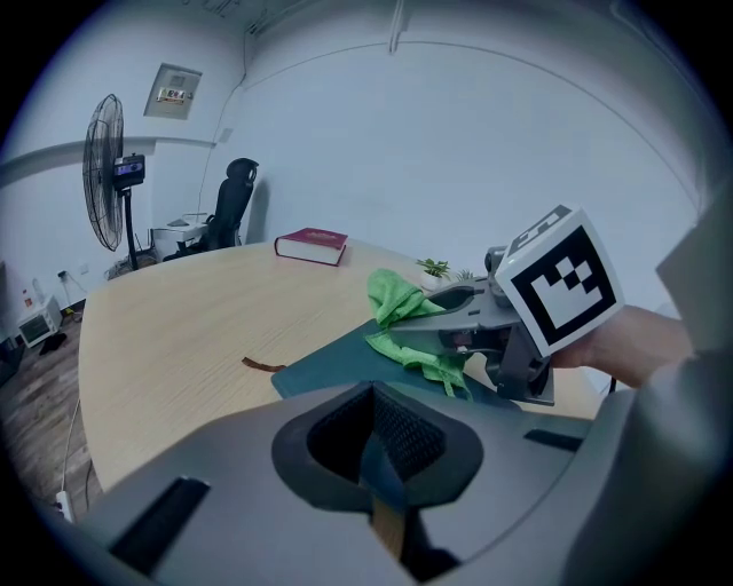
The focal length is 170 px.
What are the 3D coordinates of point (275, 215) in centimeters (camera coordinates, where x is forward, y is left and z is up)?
(119.0, 73.9, 61.8)

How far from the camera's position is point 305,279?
33.9cm

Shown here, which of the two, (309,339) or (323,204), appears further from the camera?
(323,204)

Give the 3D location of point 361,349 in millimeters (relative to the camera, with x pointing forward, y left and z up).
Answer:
(181, 9, -59)

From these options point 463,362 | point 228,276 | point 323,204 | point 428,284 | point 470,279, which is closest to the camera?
point 463,362

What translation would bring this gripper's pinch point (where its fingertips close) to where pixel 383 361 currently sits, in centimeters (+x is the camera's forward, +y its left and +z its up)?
(6.2, -0.6, -1.6)

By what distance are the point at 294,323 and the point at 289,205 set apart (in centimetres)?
123.4

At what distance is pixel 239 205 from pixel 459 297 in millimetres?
1517

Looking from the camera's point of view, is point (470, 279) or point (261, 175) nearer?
point (470, 279)

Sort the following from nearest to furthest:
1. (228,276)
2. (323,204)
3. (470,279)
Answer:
(470,279) → (228,276) → (323,204)

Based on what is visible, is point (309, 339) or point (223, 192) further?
point (223, 192)

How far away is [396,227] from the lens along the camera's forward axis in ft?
2.94

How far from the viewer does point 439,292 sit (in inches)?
7.62

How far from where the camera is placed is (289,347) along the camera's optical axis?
18.0 cm

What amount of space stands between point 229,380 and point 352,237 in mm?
985

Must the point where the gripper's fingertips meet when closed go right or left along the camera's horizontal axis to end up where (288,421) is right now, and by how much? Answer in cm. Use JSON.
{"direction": "left", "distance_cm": 4.3}

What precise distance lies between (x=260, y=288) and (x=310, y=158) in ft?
3.74

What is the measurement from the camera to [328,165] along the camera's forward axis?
0.92 meters

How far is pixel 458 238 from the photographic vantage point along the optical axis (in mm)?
794

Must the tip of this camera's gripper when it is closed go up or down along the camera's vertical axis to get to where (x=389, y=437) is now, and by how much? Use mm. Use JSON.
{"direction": "down", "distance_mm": 23}

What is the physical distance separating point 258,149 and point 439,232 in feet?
5.28

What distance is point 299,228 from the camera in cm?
114.4

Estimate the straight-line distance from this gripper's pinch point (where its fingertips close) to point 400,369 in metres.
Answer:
0.07

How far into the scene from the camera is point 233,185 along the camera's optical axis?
83.7 cm

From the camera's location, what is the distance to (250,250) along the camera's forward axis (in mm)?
423

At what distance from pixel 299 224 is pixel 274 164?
572 mm

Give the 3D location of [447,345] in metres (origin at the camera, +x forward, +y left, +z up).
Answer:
(0.137, -0.065, -0.043)
